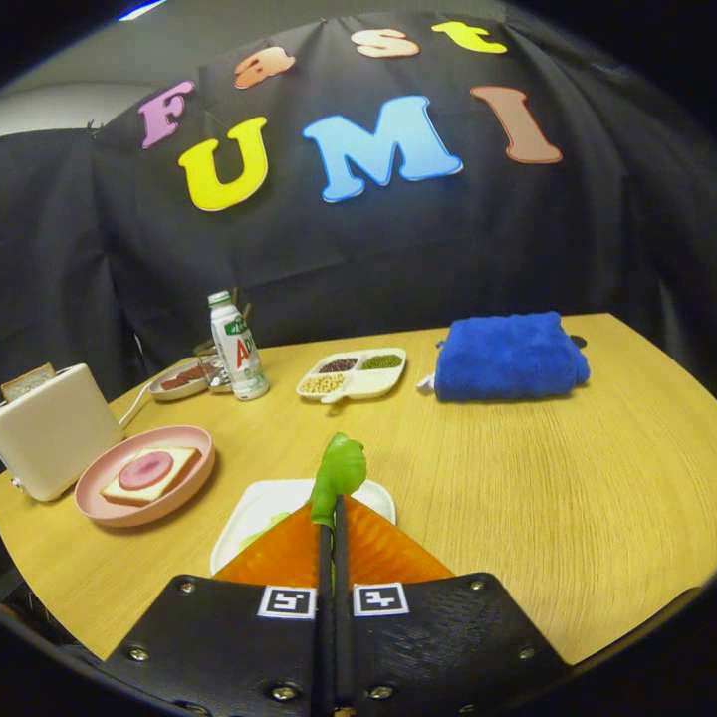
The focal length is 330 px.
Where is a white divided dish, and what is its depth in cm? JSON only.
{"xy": [376, 383], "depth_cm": 45.8}
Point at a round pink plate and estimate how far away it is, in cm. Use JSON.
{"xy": [108, 510], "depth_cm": 27.9}
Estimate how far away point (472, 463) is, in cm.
26.8
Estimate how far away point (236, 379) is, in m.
0.534
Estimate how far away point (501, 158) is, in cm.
53.0
